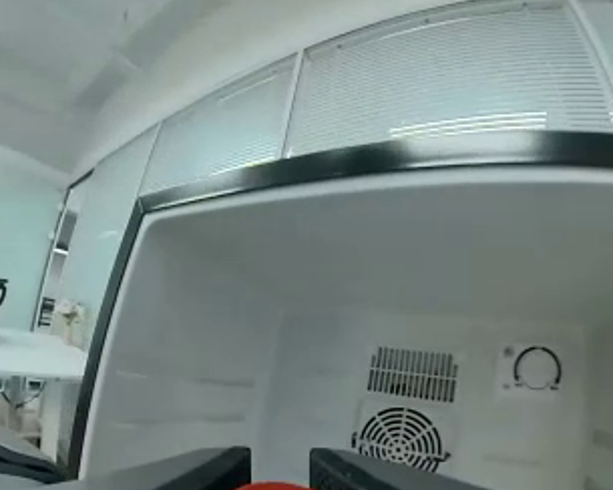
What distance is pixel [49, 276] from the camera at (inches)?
around 101.4 in

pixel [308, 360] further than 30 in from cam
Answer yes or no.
no

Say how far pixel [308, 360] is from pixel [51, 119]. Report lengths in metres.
around 4.246 m

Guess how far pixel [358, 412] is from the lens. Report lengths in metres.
around 0.293 m

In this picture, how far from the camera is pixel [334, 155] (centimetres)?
around 17.1 cm

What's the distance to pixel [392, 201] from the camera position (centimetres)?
around 15.4 cm

